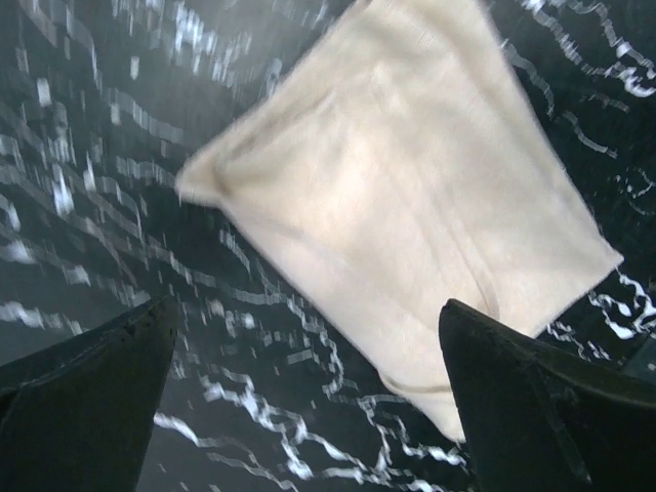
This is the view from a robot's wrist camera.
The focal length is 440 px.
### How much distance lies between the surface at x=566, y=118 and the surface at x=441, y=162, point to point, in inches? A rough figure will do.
4

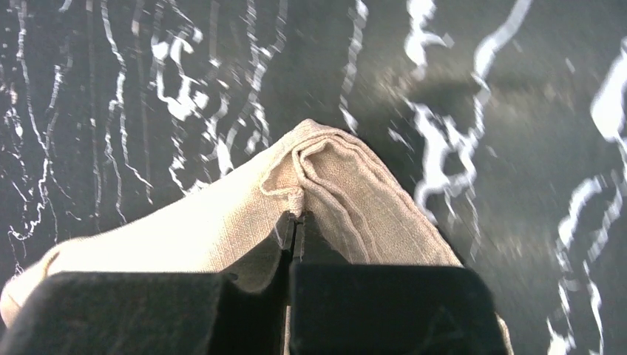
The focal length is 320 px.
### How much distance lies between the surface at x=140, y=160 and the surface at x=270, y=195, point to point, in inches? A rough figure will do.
3

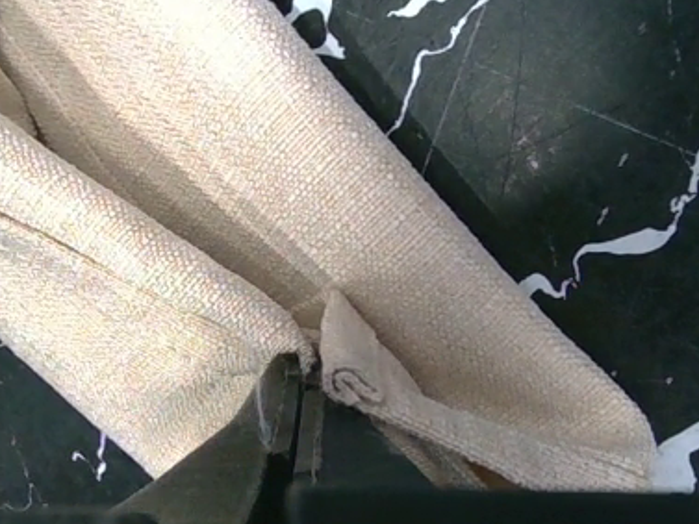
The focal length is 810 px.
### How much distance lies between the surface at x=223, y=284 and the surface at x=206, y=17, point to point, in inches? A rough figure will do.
2

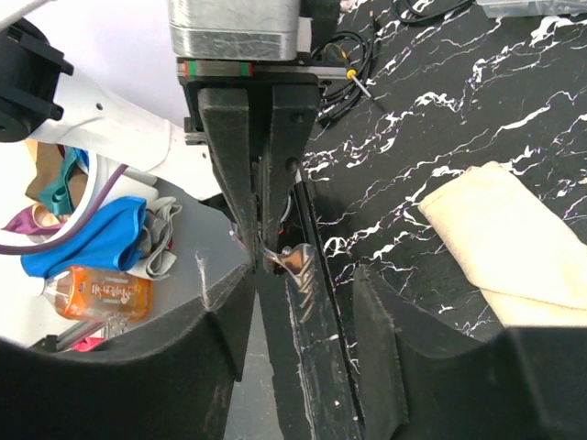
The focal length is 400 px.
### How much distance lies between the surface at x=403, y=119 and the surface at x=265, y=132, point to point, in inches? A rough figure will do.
14

